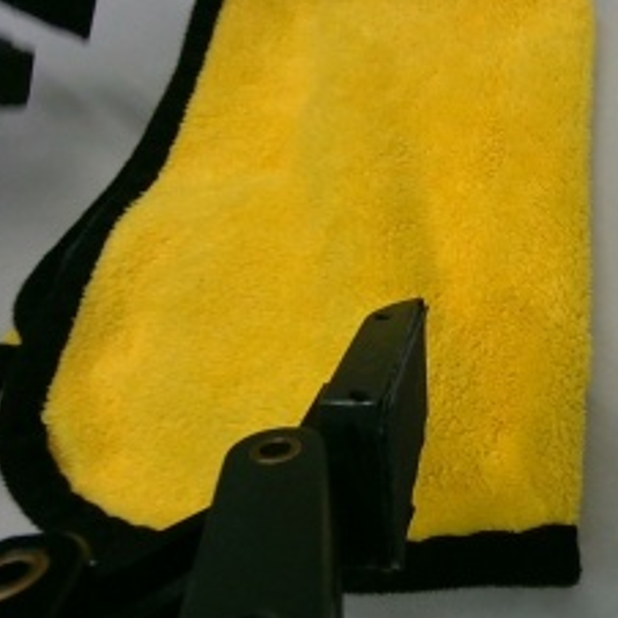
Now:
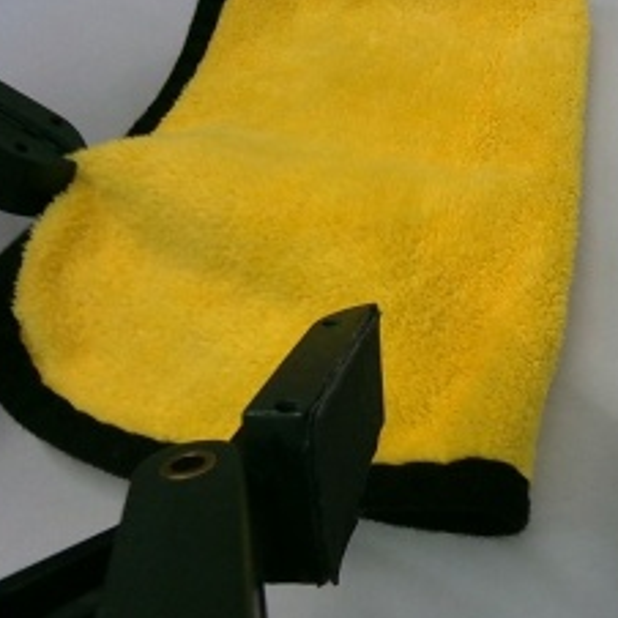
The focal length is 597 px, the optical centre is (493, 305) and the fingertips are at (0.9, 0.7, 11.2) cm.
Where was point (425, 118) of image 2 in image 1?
[425, 133]
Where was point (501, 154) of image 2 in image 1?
[506, 169]
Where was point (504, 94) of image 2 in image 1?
[506, 102]
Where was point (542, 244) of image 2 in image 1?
[563, 273]
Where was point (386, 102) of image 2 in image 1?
[385, 116]
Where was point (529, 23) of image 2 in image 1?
[530, 21]
